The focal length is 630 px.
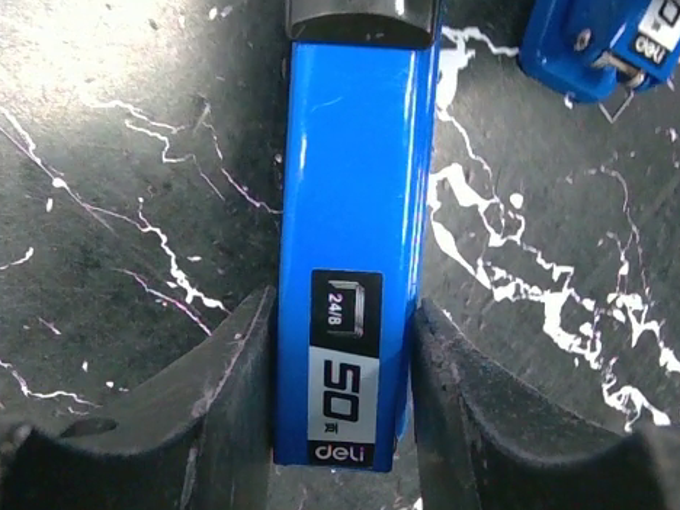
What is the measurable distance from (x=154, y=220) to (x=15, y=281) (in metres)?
0.034

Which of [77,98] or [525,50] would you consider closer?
[77,98]

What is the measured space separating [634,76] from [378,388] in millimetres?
114

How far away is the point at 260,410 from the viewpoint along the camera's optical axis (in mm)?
115

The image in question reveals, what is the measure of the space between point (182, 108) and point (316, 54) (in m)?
0.057

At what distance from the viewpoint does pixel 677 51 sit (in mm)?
159

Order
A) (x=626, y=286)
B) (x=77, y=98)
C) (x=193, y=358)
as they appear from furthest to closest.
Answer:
(x=626, y=286), (x=77, y=98), (x=193, y=358)

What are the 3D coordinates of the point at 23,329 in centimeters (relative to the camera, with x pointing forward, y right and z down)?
(14.8, -7.4, 1.7)

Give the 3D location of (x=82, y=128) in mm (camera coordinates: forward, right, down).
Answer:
(145, -60, -29)

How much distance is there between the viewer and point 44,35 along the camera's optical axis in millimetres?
139

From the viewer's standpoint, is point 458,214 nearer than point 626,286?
Yes

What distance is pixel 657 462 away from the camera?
0.034 m

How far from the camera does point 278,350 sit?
0.120m

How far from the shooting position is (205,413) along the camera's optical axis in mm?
79

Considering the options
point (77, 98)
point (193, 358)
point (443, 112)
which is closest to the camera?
point (193, 358)

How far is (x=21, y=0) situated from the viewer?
0.136 metres

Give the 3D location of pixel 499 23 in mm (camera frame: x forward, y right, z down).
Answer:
(178, 46, -67)

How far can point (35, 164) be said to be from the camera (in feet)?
0.470

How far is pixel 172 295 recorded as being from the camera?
0.159 m

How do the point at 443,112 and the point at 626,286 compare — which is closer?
the point at 443,112

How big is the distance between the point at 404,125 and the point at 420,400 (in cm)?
5.1

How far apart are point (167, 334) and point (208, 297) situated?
0.014 meters

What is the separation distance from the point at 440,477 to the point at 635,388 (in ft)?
0.518
